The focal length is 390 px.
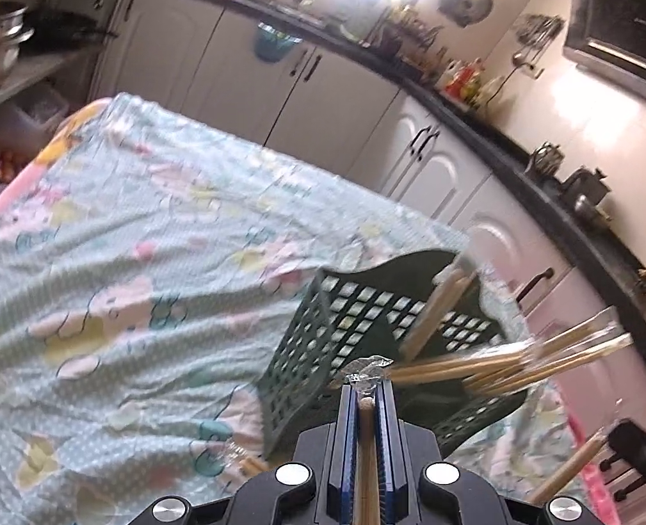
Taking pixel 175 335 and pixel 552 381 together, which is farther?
pixel 552 381

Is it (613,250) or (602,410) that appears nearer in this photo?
(602,410)

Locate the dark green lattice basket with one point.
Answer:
(342, 333)

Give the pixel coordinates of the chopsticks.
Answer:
(569, 471)

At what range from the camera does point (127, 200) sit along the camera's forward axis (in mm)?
393

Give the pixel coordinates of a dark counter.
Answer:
[617,257]

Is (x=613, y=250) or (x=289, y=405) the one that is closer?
(x=289, y=405)

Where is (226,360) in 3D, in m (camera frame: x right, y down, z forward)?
(-0.078, 0.077, 0.303)

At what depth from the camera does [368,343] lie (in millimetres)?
278

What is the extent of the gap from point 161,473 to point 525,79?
2.138 metres

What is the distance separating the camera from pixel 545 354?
0.849ft

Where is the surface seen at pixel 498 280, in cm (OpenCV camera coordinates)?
(32.9, 2.8, 69.2)

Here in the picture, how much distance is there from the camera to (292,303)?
0.394 meters

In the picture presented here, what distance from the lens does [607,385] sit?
0.522m

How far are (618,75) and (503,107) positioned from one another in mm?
714

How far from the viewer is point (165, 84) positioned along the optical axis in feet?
4.741

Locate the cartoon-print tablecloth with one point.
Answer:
(105,295)

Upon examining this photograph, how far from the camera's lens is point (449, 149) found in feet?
3.844

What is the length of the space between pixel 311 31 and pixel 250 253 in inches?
52.76

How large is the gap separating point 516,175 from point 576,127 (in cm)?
84.5

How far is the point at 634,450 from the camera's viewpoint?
0.131 metres
